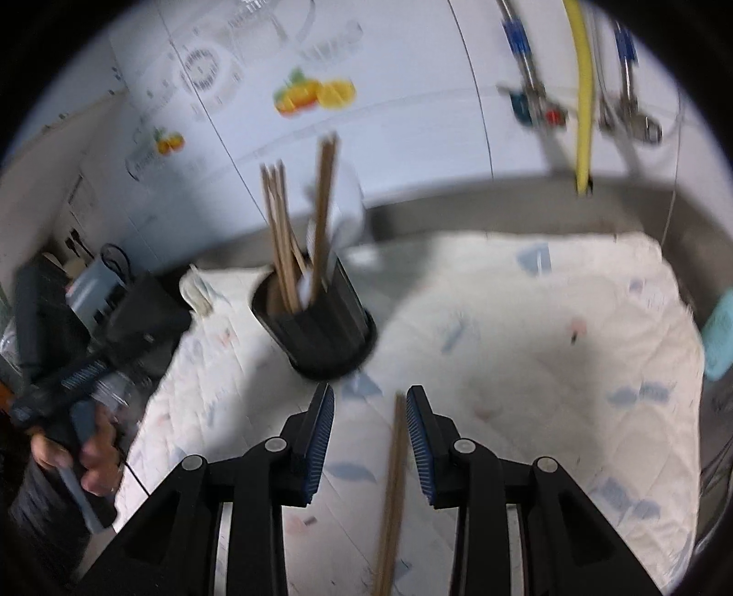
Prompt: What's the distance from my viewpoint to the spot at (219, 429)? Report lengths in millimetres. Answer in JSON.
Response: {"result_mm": 308}

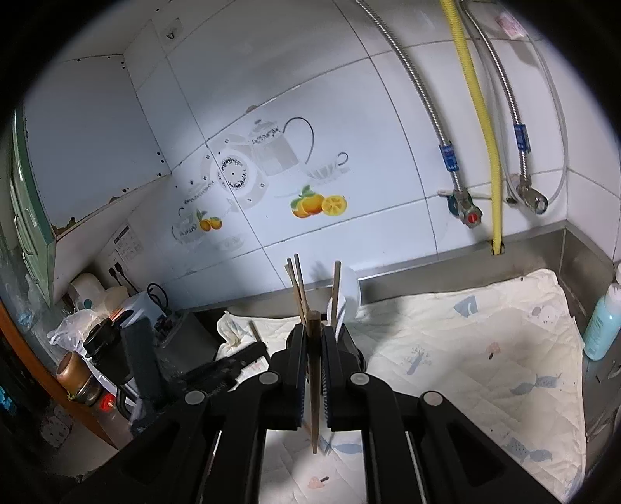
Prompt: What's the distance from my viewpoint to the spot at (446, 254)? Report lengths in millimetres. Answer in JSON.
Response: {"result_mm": 384}

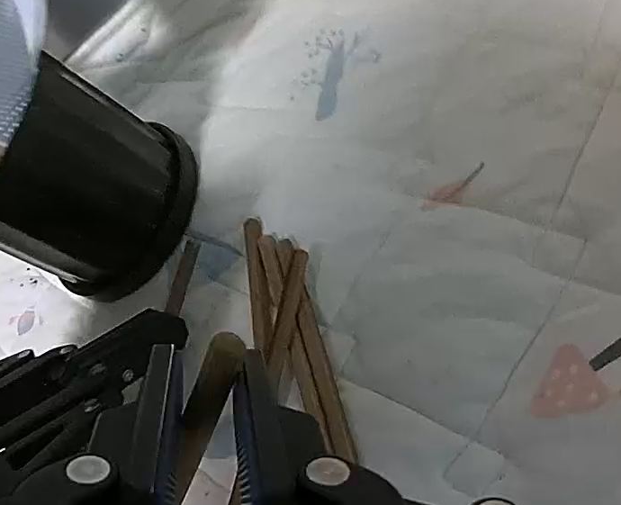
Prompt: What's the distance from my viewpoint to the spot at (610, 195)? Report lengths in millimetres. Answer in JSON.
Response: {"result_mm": 181}

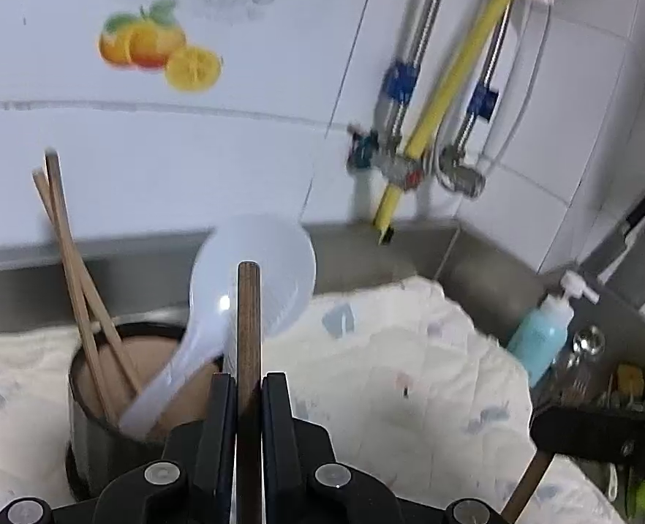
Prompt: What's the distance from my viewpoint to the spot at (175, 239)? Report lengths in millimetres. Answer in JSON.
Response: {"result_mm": 365}

